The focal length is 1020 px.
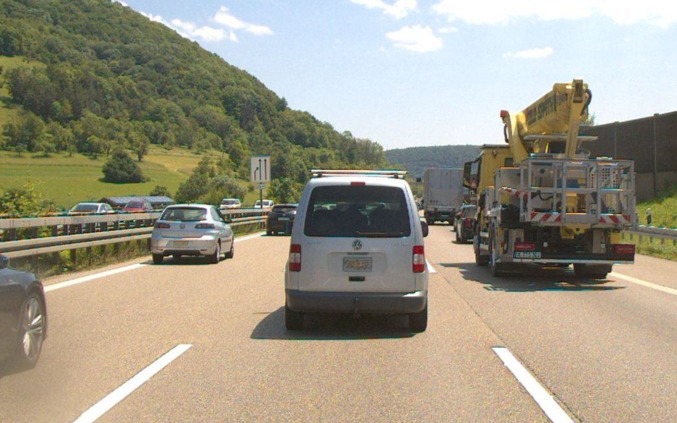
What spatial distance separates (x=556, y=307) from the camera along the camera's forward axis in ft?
49.1

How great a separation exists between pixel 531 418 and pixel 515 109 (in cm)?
1882

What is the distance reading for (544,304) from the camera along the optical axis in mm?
15474

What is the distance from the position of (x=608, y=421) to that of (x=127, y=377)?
13.6 ft

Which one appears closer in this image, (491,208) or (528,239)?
(528,239)

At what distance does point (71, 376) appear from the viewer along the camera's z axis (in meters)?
9.09

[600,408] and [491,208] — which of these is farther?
[491,208]

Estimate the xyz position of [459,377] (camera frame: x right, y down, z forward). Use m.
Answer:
(1.06, 1.39, 8.97)

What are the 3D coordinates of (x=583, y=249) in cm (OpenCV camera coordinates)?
(484, 72, 2001)

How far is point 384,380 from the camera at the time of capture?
29.2 feet

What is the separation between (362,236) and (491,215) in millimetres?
11498

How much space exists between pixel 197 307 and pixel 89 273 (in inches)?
295

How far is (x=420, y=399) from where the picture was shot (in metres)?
7.95

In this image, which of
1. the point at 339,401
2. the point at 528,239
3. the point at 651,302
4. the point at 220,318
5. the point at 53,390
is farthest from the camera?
the point at 528,239

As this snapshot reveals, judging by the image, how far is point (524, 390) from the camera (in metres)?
8.29

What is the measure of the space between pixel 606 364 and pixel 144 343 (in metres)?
4.92

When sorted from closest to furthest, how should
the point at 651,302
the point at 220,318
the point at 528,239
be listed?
1. the point at 220,318
2. the point at 651,302
3. the point at 528,239

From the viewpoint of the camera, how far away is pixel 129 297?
16.6 meters

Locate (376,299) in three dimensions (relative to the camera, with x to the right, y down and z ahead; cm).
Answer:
(42, 94, 1154)

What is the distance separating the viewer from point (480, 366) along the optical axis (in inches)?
377

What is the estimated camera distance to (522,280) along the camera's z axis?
20.2 m

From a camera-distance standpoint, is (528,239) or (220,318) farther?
(528,239)

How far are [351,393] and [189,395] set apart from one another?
129cm
